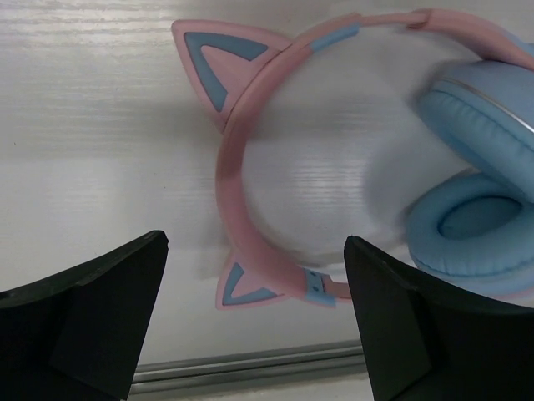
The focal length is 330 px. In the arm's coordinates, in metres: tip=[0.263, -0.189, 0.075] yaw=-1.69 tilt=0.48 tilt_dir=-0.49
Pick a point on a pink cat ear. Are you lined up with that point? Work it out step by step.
Pink cat ear: at (223, 54)
Spot straight below the gripper: (240, 191)
Gap right in the picture ≈ -0.008 m
Gap up in the picture ≈ 0.077 m
Picture right, in the arm's axes = (cos(yaw), sin(yaw)) = (cos(-1.69), sin(-1.69)) = (-0.119, -0.993)
Picture up, in the arm's axes = (-sin(yaw), cos(yaw)) = (0.993, -0.119)
Move = gap right × picture right + gap up × picture up = -0.008 × (-0.119, -0.993) + 0.077 × (0.993, -0.119) = (0.077, -0.001) m
New position = tip + move = (0.263, -0.189) + (0.077, -0.001) = (0.340, -0.190) m
Length of the move = √(0.077² + (-0.001)²) = 0.077 m
Lined up (within 0.02 m)? 0.077 ≥ 0.02, so no
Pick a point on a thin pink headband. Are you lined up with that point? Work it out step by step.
Thin pink headband: at (236, 64)
Spot straight below the gripper: (240, 191)
Gap right in the picture ≈ -0.002 m
Gap up in the picture ≈ 0.072 m
Picture right, in the arm's axes = (cos(yaw), sin(yaw)) = (cos(-1.69), sin(-1.69)) = (-0.119, -0.993)
Picture up, in the arm's axes = (-sin(yaw), cos(yaw)) = (0.993, -0.119)
Move = gap right × picture right + gap up × picture up = -0.002 × (-0.119, -0.993) + 0.072 × (0.993, -0.119) = (0.072, -0.007) m
New position = tip + move = (0.263, -0.189) + (0.072, -0.007) = (0.335, -0.196) m
Length of the move = √(0.072² + (-0.007)²) = 0.072 m
Lined up (within 0.02 m)? 0.072 ≥ 0.02, so no
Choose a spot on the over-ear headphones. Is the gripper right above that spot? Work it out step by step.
Over-ear headphones: at (470, 229)
Spot straight below the gripper: (240, 191)
Gap right in the picture ≈ 0.137 m
Gap up in the picture ≈ -0.020 m
Picture right, in the arm's axes = (cos(yaw), sin(yaw)) = (cos(-1.69), sin(-1.69)) = (-0.119, -0.993)
Picture up, in the arm's axes = (-sin(yaw), cos(yaw)) = (0.993, -0.119)
Move = gap right × picture right + gap up × picture up = 0.137 × (-0.119, -0.993) + (-0.020) × (0.993, -0.119) = (-0.036, -0.134) m
New position = tip + move = (0.263, -0.189) + (-0.036, -0.134) = (0.227, -0.323) m
Length of the move = √((-0.036)² + (-0.134)²) = 0.139 m
Lined up (within 0.02 m)? 0.139 ≥ 0.02, so no
